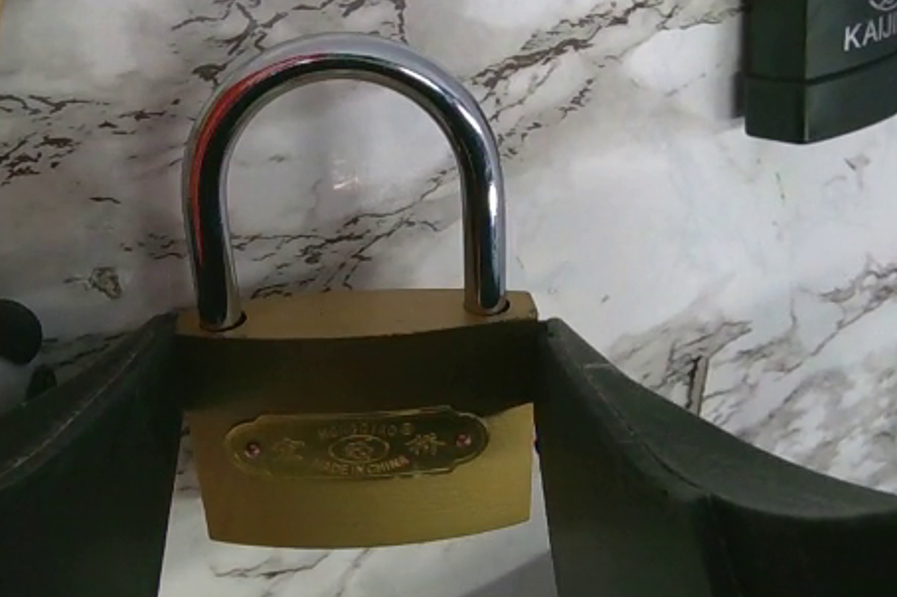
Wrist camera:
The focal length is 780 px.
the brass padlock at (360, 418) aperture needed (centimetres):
5.4
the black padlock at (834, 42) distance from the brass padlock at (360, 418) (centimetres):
15.1
